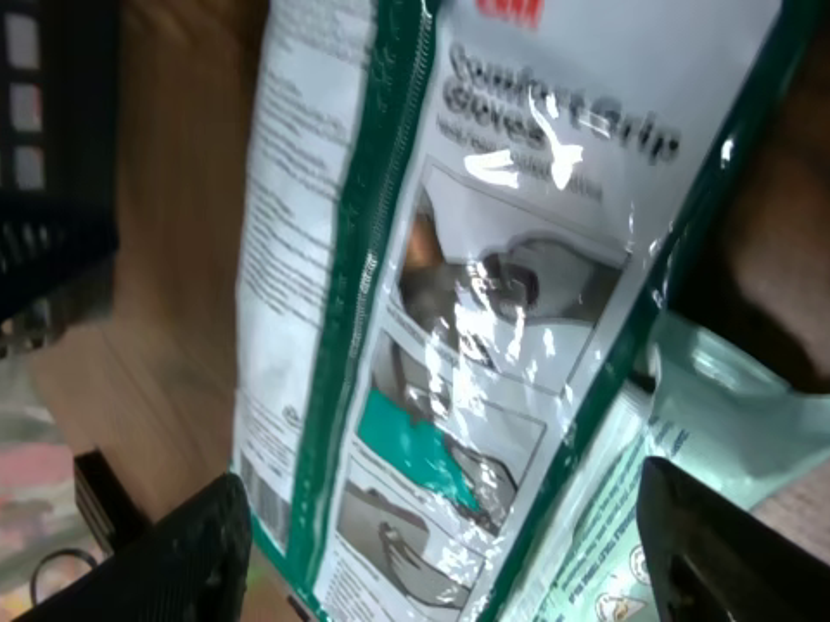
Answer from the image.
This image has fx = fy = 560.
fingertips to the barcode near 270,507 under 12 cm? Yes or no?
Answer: no
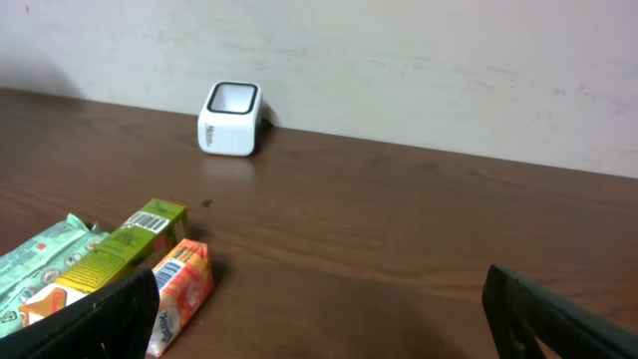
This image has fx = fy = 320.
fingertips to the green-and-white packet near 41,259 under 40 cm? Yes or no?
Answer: yes
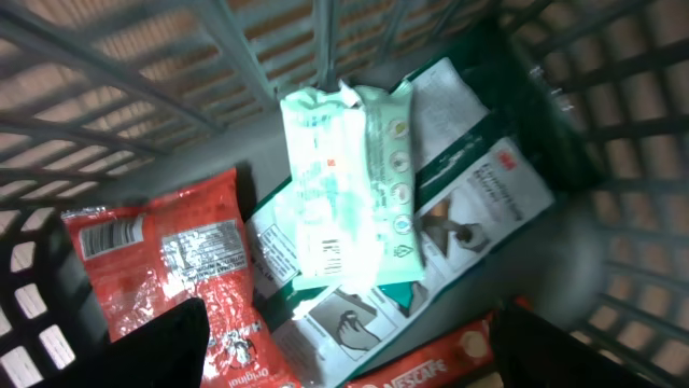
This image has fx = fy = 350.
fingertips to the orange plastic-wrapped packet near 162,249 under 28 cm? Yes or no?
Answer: yes
